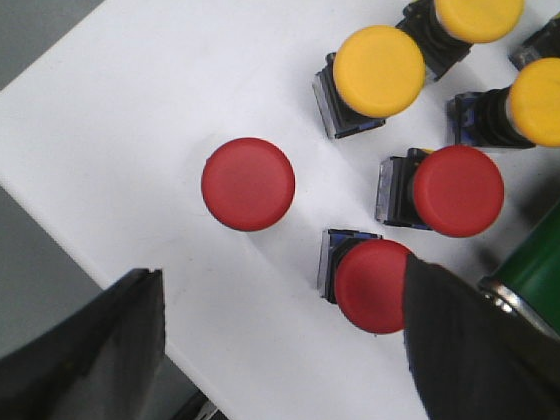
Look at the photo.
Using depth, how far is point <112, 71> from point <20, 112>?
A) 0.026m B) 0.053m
B)

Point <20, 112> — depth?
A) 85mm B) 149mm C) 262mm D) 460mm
C)

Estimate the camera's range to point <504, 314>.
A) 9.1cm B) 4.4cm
A)

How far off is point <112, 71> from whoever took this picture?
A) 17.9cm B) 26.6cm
B)

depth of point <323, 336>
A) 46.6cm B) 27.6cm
B)

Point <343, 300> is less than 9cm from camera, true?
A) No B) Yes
A)

